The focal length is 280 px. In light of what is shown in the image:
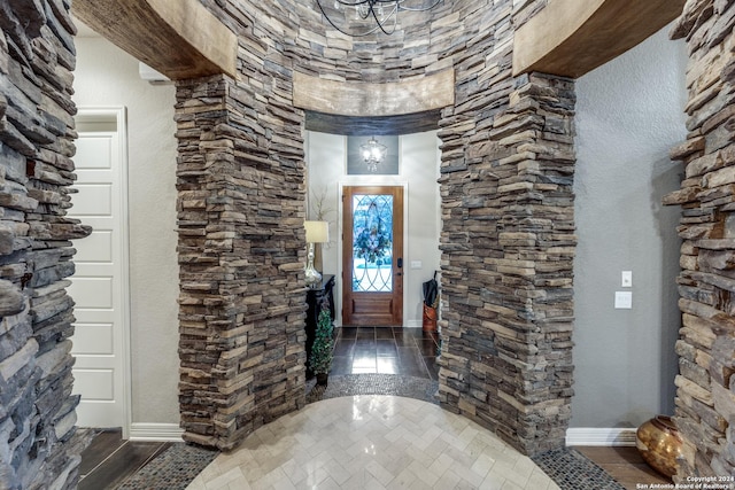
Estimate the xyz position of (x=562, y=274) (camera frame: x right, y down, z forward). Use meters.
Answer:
(1.25, 0.19, 1.83)

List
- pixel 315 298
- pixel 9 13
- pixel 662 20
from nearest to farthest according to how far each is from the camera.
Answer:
pixel 9 13 < pixel 662 20 < pixel 315 298

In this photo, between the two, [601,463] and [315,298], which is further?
[315,298]

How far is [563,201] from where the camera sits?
182 cm

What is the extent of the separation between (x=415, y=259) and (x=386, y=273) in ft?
1.67

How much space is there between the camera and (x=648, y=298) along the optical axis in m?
1.92

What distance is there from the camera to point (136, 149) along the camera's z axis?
6.42 ft

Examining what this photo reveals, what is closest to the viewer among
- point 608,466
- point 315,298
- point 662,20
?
point 662,20

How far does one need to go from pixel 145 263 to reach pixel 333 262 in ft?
9.05

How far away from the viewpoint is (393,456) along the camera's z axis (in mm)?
1794

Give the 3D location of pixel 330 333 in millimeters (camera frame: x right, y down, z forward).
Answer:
(-362, 858, 2756)

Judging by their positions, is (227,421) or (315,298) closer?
(227,421)

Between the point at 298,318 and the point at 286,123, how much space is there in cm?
149

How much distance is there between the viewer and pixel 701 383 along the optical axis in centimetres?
89

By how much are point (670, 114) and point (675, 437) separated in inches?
80.3

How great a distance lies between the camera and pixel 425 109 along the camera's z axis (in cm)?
220

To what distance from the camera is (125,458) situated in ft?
6.00

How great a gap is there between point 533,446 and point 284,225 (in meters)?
2.21

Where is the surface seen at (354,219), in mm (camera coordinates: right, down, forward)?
(-209, -399, 4488)

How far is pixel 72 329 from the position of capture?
2.93 ft

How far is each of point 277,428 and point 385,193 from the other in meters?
3.38

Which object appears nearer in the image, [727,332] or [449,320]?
[727,332]

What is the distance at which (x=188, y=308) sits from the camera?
73.3 inches
